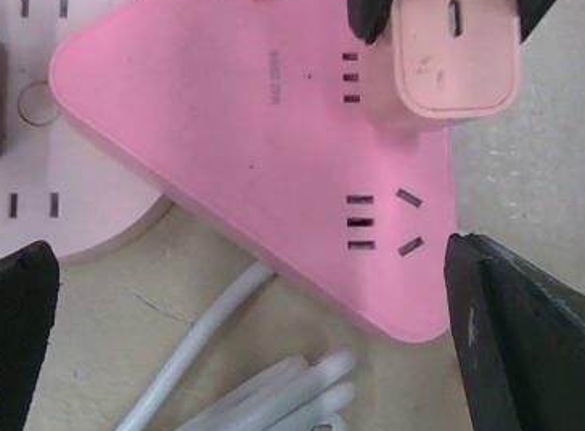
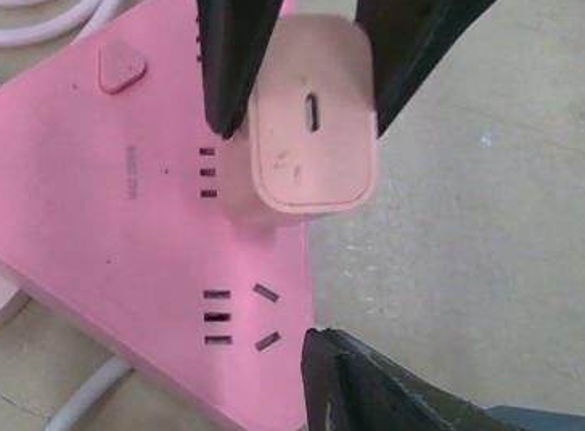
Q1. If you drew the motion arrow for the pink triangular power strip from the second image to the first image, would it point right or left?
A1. right

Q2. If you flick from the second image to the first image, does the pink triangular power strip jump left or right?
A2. right

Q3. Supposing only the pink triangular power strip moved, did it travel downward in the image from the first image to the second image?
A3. yes

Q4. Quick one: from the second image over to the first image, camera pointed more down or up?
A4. down

